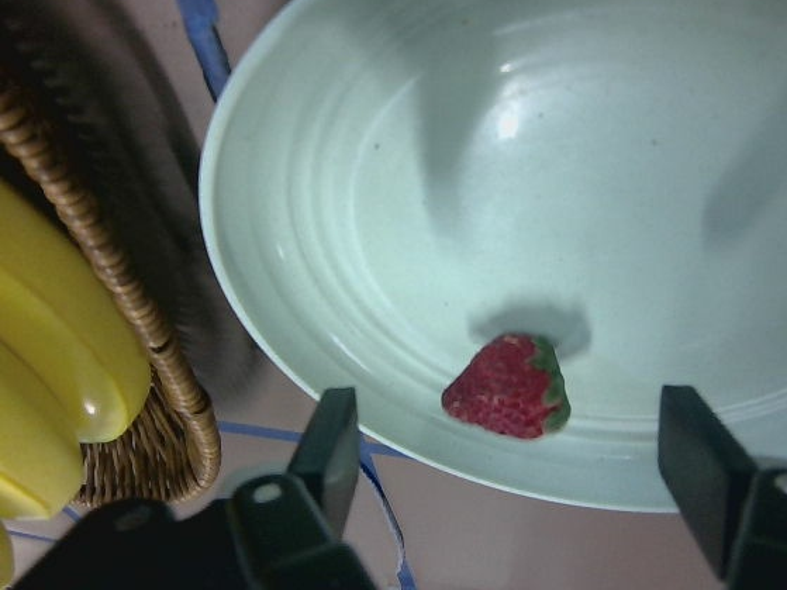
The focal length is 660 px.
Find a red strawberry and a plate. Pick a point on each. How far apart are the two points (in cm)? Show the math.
Red strawberry: at (511, 393), depth ≈ 18.9 cm
Plate: at (608, 133), depth ≈ 14.2 cm
Difference in the image plane ≈ 6.9 cm
Depth difference = 18.9 - 14.2 = 4.7 cm
Total distance = sqrt(difference in the image plane^2 + depth difference^2) = sqrt(6.9^2 + 4.7^2) = 8.3 cm
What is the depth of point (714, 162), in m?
0.14
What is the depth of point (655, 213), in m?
0.16
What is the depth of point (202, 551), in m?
0.10
